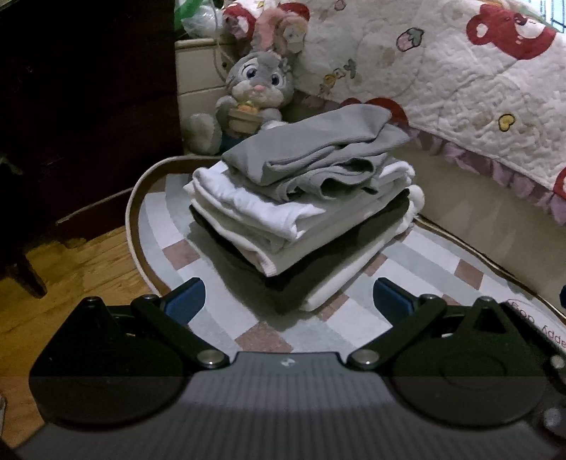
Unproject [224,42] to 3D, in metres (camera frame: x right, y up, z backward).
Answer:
(-0.182, 0.534, -0.641)

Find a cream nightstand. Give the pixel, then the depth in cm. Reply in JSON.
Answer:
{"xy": [198, 70], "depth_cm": 64.5}

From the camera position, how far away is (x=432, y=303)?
0.282 feet

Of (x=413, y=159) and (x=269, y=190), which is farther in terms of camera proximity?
(x=413, y=159)

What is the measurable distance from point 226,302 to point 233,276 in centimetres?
5.5

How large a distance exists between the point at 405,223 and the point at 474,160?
0.210 meters

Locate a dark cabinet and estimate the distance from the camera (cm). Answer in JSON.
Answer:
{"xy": [88, 106], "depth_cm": 39.6}

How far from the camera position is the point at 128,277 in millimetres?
455

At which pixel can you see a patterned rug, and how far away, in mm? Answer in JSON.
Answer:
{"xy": [212, 265], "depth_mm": 487}

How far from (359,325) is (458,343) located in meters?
0.391

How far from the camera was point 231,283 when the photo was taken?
0.459m

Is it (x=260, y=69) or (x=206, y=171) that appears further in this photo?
(x=260, y=69)

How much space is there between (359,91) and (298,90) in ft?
0.714

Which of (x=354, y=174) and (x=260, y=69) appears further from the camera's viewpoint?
(x=260, y=69)

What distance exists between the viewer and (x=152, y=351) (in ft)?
0.189

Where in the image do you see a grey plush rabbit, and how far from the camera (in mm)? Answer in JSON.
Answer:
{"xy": [253, 96], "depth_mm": 654}

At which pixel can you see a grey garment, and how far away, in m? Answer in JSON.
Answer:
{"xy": [311, 151], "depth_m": 0.335}

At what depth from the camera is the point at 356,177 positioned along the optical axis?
1.071 feet

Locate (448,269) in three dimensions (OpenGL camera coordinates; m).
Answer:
(0.368, -0.107, -0.509)

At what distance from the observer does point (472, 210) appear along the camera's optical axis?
47.9 centimetres

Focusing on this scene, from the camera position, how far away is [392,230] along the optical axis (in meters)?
0.519

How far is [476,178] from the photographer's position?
0.439 m

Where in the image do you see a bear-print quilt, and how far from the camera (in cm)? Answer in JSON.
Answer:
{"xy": [460, 81], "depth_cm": 39.1}
